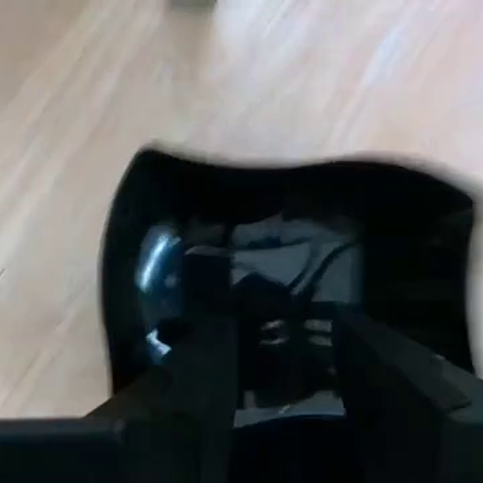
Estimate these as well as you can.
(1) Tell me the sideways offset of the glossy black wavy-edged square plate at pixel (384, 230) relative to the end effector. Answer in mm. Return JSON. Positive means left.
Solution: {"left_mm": -32}
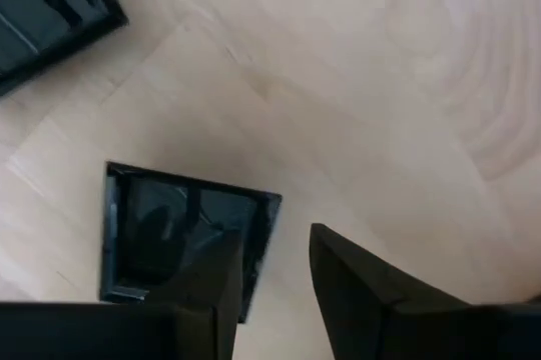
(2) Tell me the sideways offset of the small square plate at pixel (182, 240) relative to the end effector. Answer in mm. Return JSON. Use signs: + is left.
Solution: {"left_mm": 35}
